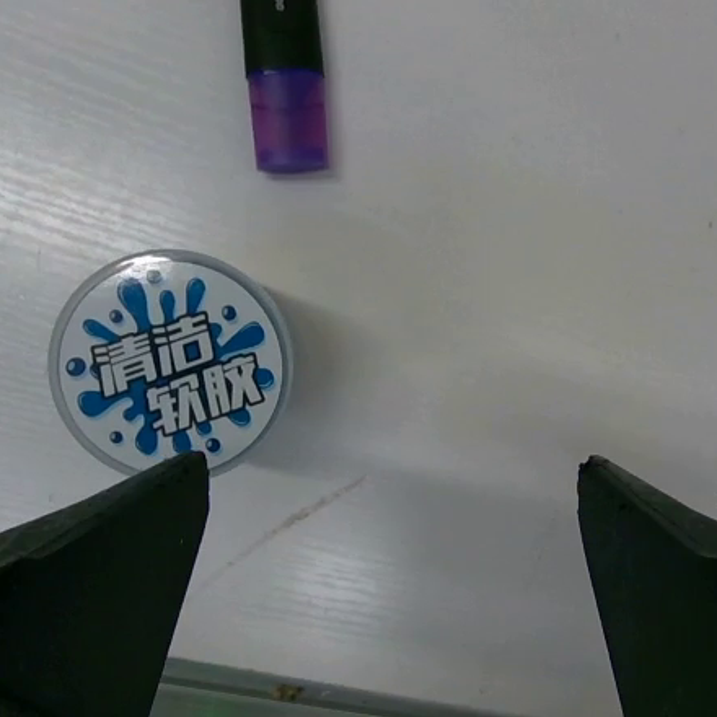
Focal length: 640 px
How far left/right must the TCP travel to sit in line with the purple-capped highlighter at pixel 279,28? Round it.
left by 4 cm
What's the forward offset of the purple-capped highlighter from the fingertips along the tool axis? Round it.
15 cm
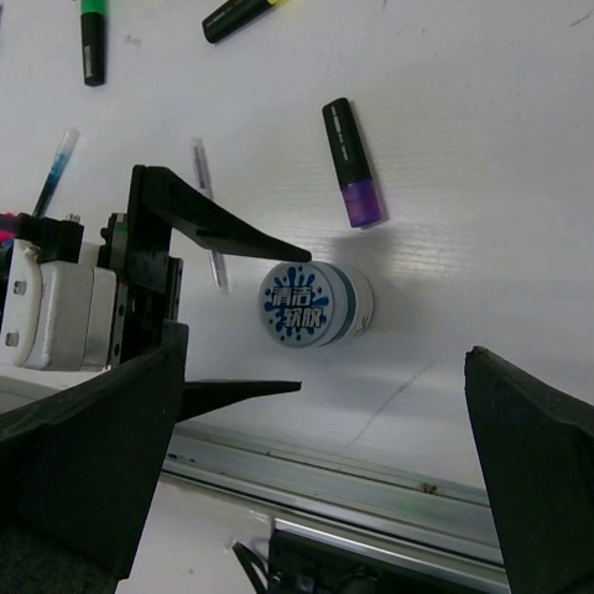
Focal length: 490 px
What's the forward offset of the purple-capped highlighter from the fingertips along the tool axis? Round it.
24 cm
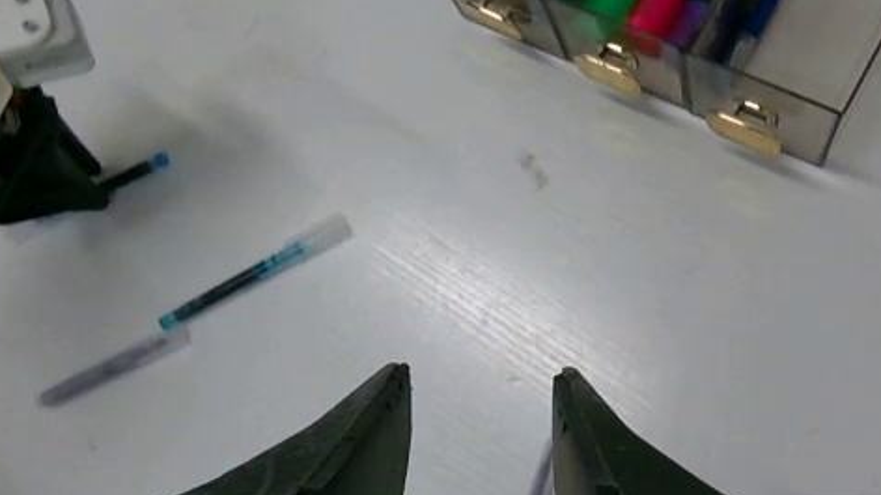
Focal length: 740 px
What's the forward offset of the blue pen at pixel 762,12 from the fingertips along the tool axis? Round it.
29 cm
